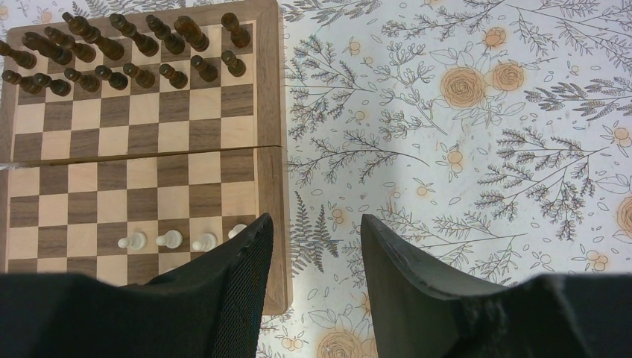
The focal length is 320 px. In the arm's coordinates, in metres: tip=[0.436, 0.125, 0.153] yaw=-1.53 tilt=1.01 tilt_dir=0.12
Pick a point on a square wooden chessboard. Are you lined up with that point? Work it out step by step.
Square wooden chessboard: at (156, 159)
Spot straight below the gripper: (340, 224)
Offset right in the picture ≈ -0.167 m
Offset up in the picture ≈ 0.059 m
Picture right, in the arm's axes = (cos(yaw), sin(yaw)) = (cos(-1.53), sin(-1.53)) = (0.041, -0.999)
Picture up, in the arm's axes = (-sin(yaw), cos(yaw)) = (0.999, 0.041)
Move = offset right · picture right + offset up · picture up = -0.167 · (0.041, -0.999) + 0.059 · (0.999, 0.041) = (0.052, 0.169) m
New position = tip + move = (0.436, 0.125) + (0.052, 0.169) = (0.488, 0.294) m
Distance to move = √(0.052² + 0.169²) = 0.177 m
Lined up (within 0.02 m)? 0.177 ≥ 0.02, so no
